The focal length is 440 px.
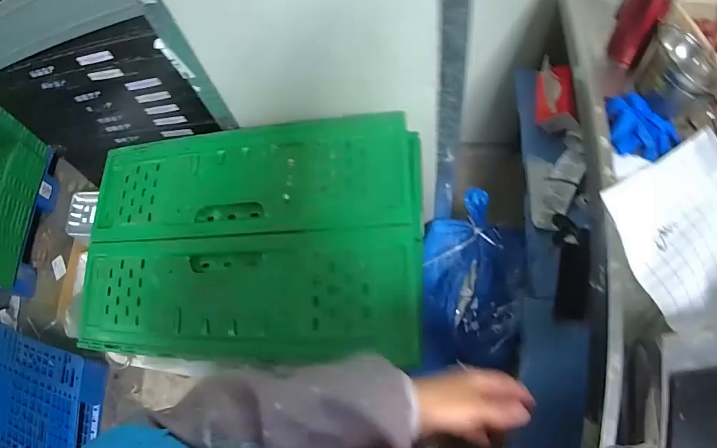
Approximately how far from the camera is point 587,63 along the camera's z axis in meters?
0.639

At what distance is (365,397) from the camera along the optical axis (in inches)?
12.05

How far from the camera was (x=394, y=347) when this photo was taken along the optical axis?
582mm

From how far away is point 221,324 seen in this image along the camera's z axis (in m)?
0.637

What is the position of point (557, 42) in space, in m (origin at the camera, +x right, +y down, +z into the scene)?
(0.471, -0.425, 0.898)

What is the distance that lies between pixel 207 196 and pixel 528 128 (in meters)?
0.734

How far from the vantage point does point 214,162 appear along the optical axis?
2.456ft

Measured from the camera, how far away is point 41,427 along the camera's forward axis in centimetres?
121.3

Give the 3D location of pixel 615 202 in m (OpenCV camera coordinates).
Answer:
(0.359, -0.028, 0.540)

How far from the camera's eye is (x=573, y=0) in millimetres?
722

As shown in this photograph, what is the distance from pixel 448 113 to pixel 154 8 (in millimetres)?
490

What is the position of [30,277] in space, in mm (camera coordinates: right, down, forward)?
(-1464, 252, 1558)

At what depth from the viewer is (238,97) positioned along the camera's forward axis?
69.2 centimetres

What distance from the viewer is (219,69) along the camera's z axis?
24.38 inches

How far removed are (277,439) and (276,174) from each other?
1.639 ft

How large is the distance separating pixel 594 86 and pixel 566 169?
0.279 metres

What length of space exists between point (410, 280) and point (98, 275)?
1.847ft

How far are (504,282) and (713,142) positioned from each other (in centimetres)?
62.4
